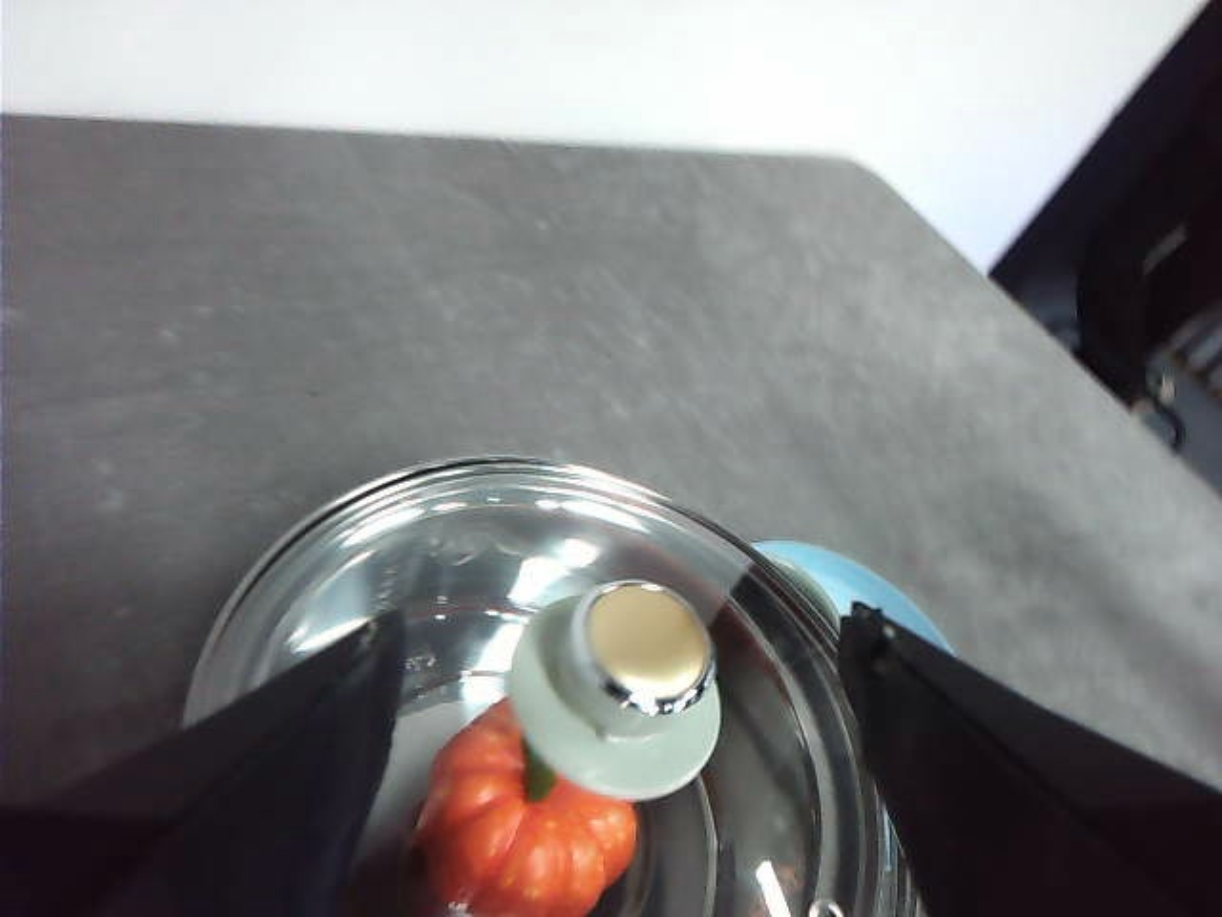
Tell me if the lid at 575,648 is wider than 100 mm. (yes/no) no
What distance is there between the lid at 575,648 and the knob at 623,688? 18 mm
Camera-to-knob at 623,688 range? 241 mm
